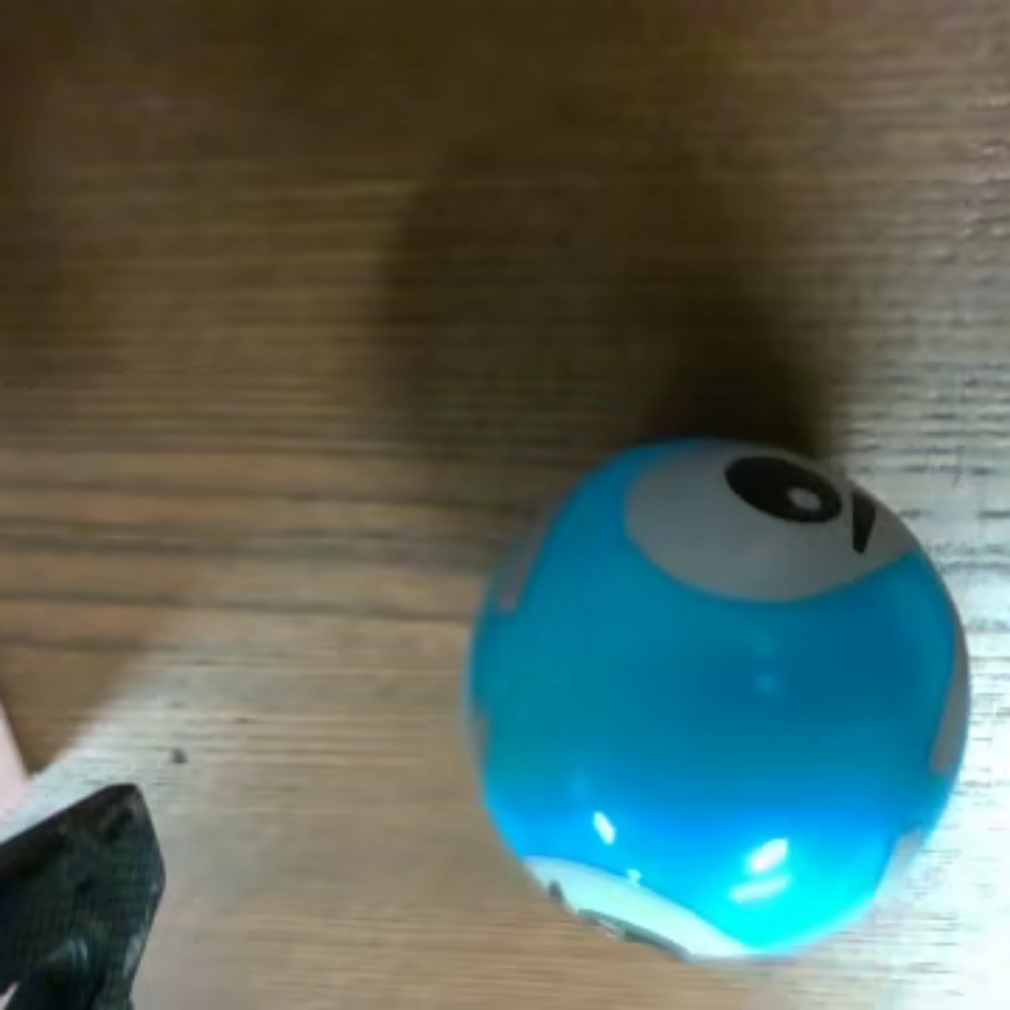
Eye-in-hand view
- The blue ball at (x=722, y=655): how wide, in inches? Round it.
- Somewhere near 2 in.
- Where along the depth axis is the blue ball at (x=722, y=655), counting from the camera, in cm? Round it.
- Its depth is about 9 cm.
